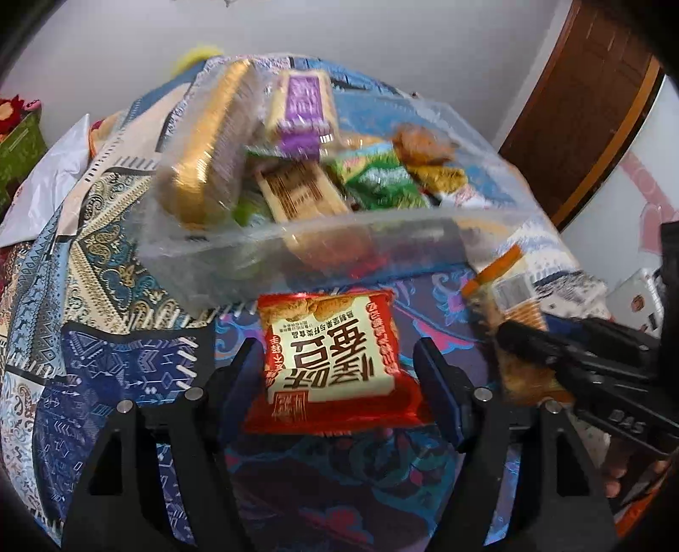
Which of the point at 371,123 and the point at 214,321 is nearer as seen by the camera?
the point at 214,321

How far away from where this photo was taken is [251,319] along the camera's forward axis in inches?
5.89

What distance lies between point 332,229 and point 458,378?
7.9 centimetres

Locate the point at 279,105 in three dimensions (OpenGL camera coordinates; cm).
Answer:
(-3.6, 10.0, -12.8)

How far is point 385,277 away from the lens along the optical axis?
0.581ft

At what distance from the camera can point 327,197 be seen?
133 millimetres

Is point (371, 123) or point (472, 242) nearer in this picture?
point (472, 242)

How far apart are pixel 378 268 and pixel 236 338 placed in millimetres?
97

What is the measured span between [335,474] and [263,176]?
0.17 metres

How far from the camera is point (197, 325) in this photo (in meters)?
0.14

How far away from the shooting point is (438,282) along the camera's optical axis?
0.18 metres

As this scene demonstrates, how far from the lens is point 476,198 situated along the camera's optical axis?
0.18 metres

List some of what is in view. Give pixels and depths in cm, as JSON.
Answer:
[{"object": "long gold-wrapped biscuit pack", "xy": [208, 149], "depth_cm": 8.1}, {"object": "cream label", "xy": [331, 361], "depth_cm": 10.5}, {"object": "purple-labelled packet", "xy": [304, 106], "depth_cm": 12.8}]

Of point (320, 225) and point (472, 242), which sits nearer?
point (320, 225)

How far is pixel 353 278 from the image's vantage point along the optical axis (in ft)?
0.55

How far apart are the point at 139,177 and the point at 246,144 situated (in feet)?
0.64

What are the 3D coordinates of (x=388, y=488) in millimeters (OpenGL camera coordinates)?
(25, -109, -98)

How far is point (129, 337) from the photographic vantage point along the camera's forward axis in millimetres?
131
